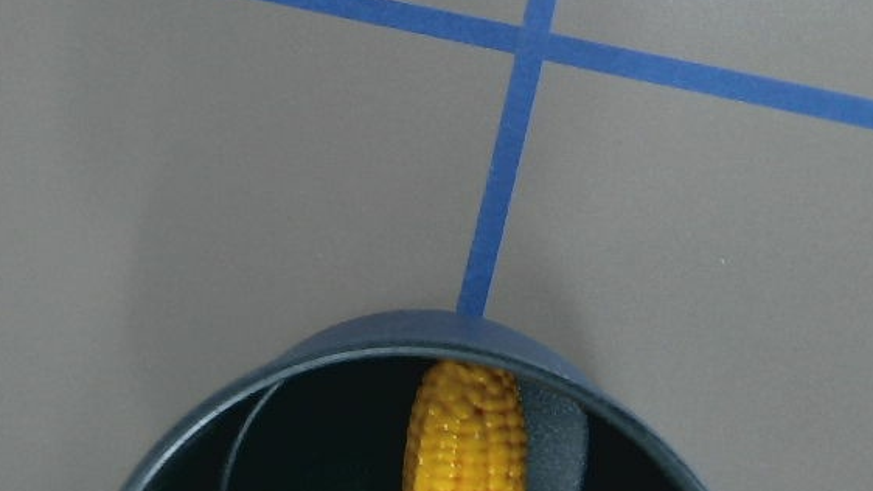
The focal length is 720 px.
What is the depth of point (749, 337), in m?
0.251
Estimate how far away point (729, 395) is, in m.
0.251
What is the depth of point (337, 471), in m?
0.252
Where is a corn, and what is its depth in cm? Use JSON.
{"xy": [465, 454], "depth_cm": 21.7}
